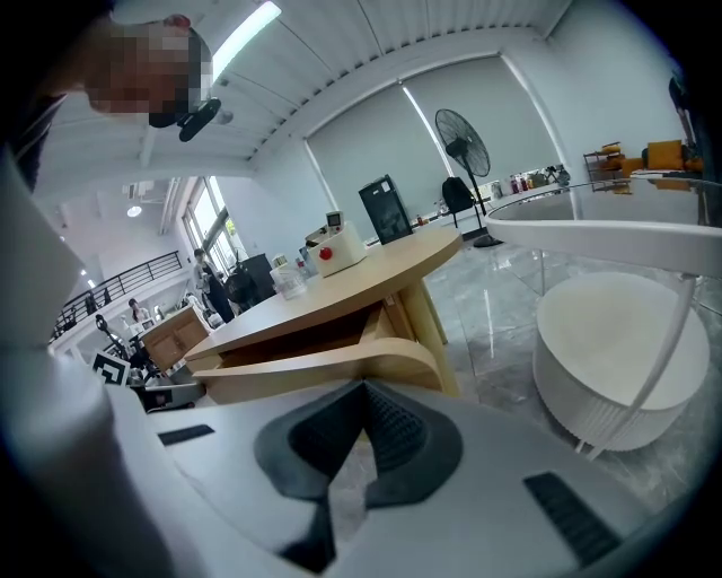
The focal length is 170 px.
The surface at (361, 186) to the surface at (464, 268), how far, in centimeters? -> roughly 202.3 cm
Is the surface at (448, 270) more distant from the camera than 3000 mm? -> no
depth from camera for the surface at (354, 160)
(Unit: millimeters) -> roughly 2263 mm
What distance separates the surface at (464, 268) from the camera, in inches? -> roughly 51.0 in
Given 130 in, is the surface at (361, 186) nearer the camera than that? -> yes
